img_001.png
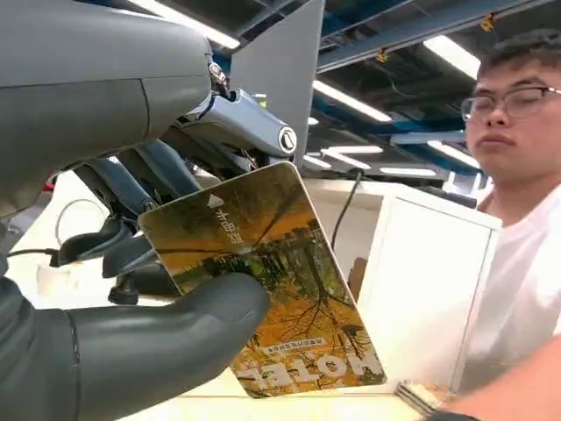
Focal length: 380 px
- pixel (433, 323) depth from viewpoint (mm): 516
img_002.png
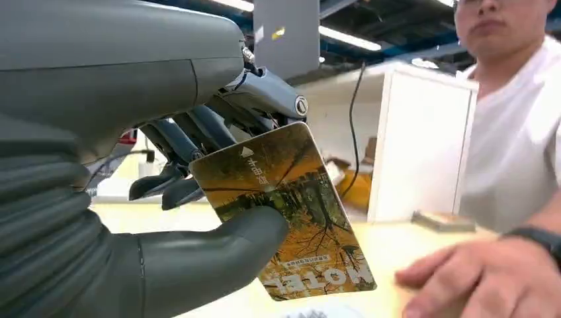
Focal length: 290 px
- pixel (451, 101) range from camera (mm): 505
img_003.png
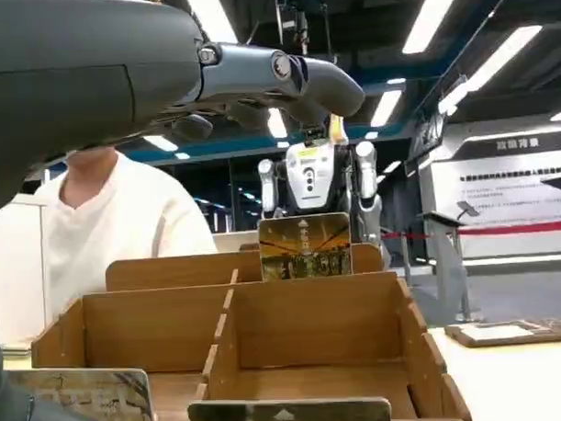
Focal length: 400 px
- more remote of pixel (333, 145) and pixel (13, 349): pixel (333, 145)
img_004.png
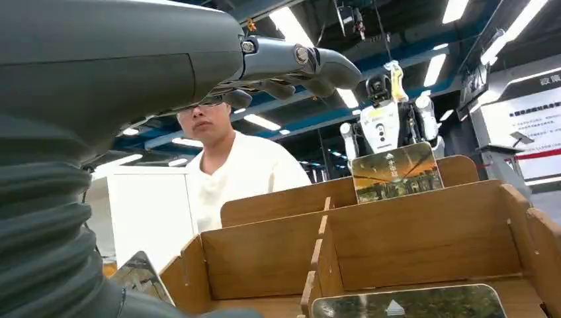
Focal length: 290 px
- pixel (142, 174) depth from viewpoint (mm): 577
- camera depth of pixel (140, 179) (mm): 571
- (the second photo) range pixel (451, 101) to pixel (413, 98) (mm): 88
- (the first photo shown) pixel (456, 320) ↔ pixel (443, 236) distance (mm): 124
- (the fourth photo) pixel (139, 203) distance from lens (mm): 562
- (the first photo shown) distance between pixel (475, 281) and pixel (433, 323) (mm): 86
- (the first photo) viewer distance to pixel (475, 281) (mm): 536
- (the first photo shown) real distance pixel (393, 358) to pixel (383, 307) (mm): 72
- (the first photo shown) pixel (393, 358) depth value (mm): 496
